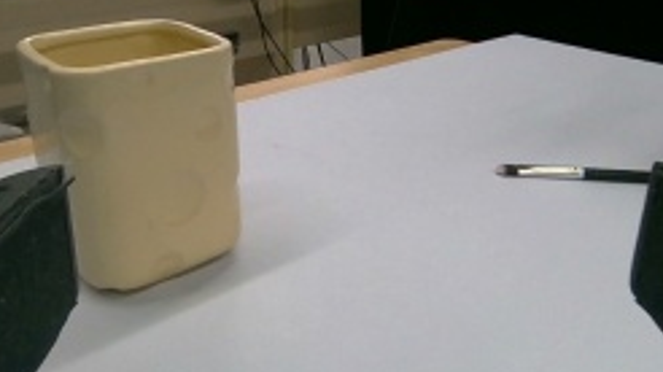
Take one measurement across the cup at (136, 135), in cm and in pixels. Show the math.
Physical size ~ 13.2 cm
Opposite edges: (120, 22), (158, 278)
Size in the image = sqrt((158 - 120)**2 + (278 - 22)**2) = 259 px
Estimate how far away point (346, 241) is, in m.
0.32
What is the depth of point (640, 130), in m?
0.45
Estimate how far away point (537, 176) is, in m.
0.38
